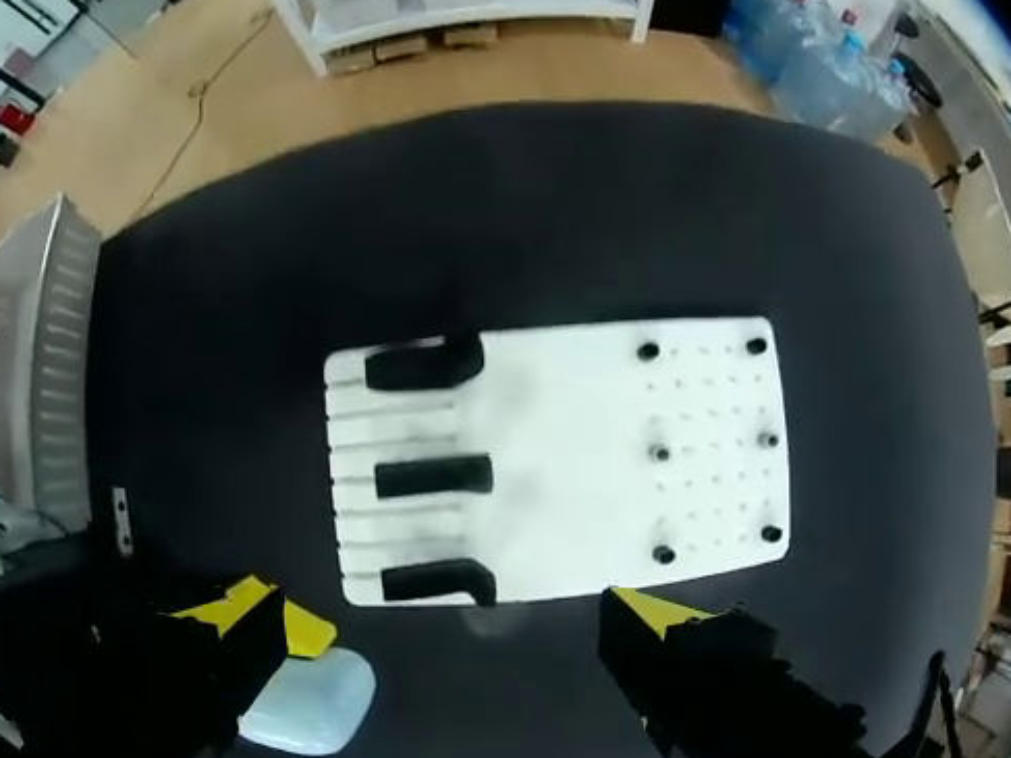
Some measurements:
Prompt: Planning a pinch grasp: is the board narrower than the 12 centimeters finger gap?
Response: no

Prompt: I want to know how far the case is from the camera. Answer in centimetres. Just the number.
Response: 11.2

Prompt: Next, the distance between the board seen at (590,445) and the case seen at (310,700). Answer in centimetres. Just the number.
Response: 19.6

